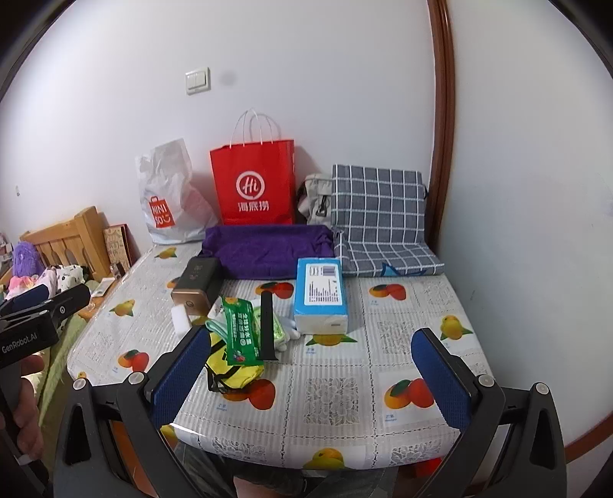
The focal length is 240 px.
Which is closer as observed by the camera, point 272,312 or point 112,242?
point 272,312

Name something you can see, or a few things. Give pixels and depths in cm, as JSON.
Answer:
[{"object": "blue tissue pack", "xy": [322, 295], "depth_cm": 41.0}, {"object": "yellow pouch", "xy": [228, 370], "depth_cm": 31.7}, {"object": "grey bag", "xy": [315, 199], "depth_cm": 68.0}, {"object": "red paper bag", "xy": [255, 184], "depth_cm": 63.9}, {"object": "purple folded cloth", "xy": [267, 248], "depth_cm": 64.4}, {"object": "brown box", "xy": [197, 287], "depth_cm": 41.9}]

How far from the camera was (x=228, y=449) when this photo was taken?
9.21 inches

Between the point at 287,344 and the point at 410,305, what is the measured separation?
0.859 ft

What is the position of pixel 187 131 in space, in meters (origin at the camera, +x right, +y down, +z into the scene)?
(-0.424, -0.443, 0.641)

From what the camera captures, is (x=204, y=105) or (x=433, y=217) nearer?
(x=204, y=105)

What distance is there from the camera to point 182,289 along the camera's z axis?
0.416m

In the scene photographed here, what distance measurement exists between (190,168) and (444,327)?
76.7 centimetres

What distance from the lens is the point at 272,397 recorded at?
12.10 inches

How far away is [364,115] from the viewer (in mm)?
632

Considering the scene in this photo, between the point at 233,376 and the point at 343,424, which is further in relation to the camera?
the point at 233,376

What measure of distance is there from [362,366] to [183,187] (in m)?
0.627

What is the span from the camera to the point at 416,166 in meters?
0.716

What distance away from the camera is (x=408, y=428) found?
252 millimetres

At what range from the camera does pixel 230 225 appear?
69.2 cm

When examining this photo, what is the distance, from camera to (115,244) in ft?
2.679

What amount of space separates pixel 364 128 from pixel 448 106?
0.301 m

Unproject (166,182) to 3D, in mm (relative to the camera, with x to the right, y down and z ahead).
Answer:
(-406, -219, 547)
